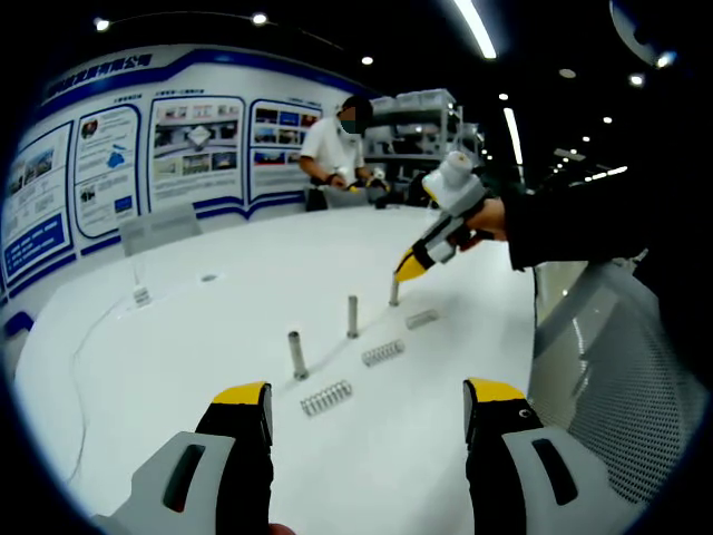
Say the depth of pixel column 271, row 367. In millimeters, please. ~244 millimeters
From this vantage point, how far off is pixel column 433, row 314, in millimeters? ~359 millimeters
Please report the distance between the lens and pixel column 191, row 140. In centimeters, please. ~138.6 centimeters
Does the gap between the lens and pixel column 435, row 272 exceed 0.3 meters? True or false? true
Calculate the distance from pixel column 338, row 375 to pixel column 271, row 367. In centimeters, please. ~7.9 centimeters
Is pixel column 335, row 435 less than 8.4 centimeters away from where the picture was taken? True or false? false
